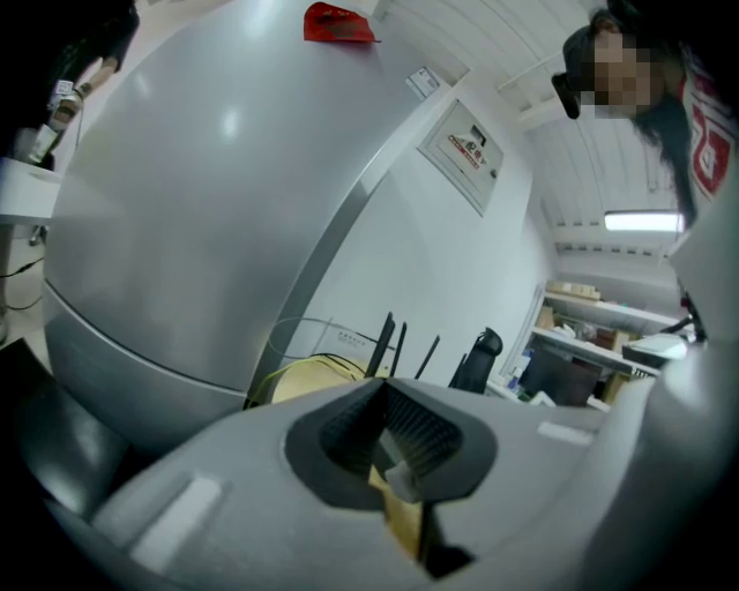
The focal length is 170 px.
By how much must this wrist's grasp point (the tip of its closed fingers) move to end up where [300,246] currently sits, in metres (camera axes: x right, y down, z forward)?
(-0.114, -0.121, 0.128)

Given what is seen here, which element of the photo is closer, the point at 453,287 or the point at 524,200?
the point at 453,287

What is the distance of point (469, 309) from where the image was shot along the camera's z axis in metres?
0.802

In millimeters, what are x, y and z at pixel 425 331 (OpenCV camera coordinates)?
(227, 171, 731)

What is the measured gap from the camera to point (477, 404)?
0.066 m

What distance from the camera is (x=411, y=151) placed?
57.0 centimetres

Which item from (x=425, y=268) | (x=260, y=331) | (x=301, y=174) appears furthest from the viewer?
(x=425, y=268)

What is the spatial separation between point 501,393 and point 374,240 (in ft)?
4.858

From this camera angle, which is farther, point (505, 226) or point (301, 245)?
point (505, 226)

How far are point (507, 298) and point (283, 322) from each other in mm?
1636

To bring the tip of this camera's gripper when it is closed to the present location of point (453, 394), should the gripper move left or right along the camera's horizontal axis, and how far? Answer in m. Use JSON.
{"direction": "right", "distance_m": 0.034}

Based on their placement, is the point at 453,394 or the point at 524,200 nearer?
the point at 453,394

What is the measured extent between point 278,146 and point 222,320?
0.846 ft

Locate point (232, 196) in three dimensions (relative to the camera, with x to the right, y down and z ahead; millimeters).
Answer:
(-182, -124, 172)

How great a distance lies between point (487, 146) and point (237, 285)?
1.245 m

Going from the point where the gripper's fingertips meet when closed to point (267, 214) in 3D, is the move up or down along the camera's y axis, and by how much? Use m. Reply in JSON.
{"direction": "up", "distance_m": 0.160}

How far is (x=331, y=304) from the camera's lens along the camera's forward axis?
0.578 metres

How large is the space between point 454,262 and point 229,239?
0.766 metres

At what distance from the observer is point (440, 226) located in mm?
665

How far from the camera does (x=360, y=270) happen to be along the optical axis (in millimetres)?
591

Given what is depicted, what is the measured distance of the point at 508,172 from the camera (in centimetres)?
77.0

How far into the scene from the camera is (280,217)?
0.694ft

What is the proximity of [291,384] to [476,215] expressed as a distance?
953 mm

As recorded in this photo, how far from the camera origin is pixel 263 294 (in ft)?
0.746

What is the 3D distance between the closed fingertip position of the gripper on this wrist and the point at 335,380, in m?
0.342

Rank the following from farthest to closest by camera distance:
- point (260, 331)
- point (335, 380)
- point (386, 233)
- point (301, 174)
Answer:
point (386, 233) → point (335, 380) → point (260, 331) → point (301, 174)

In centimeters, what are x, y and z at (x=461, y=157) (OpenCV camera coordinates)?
(40.9, -63.1, 63.8)
